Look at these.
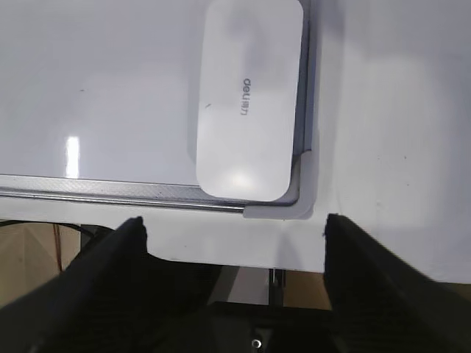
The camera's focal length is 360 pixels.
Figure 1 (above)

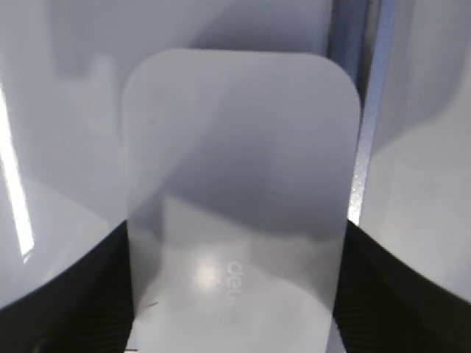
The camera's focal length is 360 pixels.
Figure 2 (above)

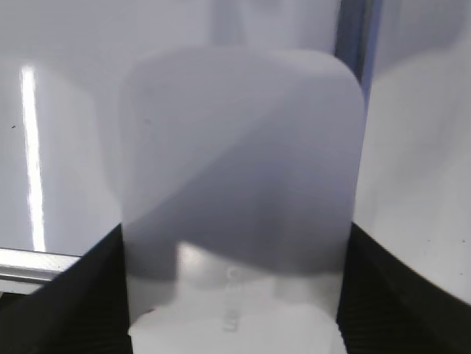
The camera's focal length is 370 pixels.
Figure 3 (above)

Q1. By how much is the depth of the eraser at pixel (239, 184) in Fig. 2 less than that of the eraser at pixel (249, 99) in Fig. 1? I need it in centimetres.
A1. 12.6 cm

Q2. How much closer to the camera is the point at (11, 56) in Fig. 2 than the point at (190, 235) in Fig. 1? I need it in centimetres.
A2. 15.7 cm

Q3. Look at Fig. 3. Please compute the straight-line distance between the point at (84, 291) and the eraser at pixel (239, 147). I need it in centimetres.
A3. roughly 4.7 cm

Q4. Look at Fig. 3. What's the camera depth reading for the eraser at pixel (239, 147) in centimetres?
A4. roughly 9.3 cm

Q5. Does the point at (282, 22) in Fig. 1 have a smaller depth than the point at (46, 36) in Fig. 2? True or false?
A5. false

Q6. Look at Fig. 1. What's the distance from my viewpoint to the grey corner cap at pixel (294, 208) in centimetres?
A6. roughly 24.4 cm

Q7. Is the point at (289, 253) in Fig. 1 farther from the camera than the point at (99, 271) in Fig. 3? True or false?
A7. true

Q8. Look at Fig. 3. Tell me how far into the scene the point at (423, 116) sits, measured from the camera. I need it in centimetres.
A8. roughly 18.5 cm

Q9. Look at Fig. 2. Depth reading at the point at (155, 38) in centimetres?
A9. roughly 11.7 cm

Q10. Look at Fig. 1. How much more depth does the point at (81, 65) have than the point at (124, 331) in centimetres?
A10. roughly 17.5 cm

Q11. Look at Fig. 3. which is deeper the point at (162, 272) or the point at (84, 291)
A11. the point at (162, 272)

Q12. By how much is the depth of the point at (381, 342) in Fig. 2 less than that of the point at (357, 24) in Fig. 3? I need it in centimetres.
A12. 9.1 cm

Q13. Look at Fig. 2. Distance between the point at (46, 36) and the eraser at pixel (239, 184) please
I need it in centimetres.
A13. roughly 8.1 cm

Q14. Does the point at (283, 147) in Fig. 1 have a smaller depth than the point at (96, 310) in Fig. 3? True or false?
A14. false

